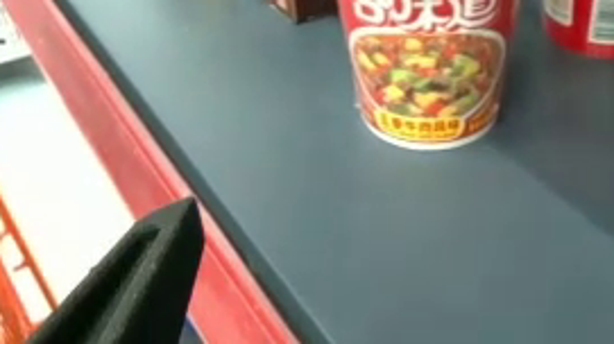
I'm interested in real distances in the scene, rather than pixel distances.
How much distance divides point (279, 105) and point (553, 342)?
197 mm

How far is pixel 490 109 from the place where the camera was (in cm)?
35.2

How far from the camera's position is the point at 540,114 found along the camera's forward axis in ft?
1.203

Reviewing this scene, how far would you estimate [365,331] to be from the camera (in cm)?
27.1

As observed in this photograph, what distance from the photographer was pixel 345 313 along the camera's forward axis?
27.9 cm

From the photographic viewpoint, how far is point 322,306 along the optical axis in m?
0.284

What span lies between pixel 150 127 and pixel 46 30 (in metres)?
0.139

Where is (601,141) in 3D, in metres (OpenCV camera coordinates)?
(0.142, -0.016, 0.345)

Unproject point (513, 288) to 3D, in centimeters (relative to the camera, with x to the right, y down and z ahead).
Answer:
(8.0, 4.5, 27.8)

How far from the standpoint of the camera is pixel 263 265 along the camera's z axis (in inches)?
12.18

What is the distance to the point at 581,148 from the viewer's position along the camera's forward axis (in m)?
0.342

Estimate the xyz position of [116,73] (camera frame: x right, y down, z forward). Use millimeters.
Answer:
(-102, -53, 442)

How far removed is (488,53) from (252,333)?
0.158 metres

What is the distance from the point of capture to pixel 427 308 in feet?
0.908

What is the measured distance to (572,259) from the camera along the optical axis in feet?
0.942

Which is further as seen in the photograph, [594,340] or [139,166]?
[139,166]

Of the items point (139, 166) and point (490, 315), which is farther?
point (139, 166)

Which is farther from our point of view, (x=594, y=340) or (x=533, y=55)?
(x=533, y=55)

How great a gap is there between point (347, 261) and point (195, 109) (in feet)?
0.455

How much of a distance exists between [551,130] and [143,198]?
0.202 meters

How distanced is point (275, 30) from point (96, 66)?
101 millimetres
